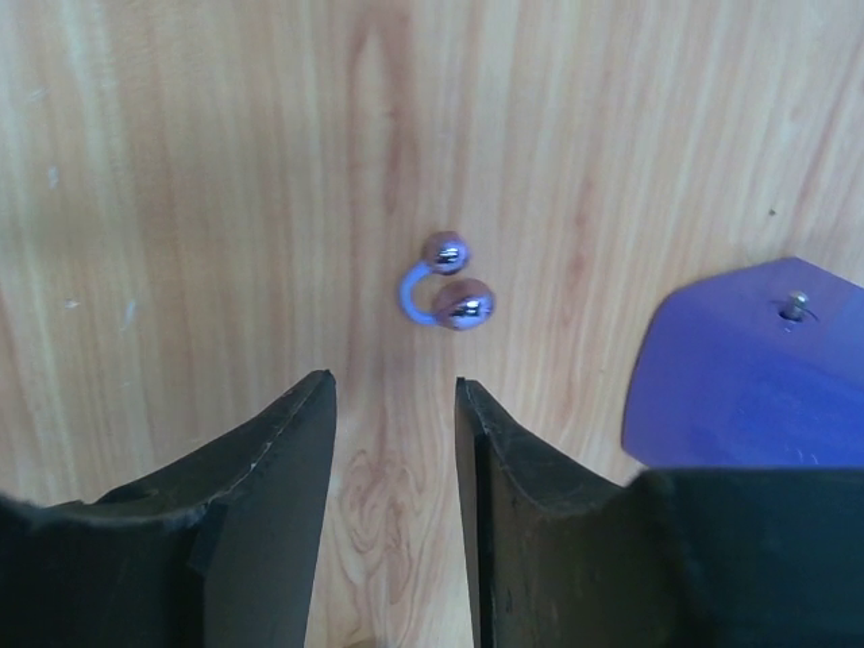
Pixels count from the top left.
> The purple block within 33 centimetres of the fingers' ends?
yes
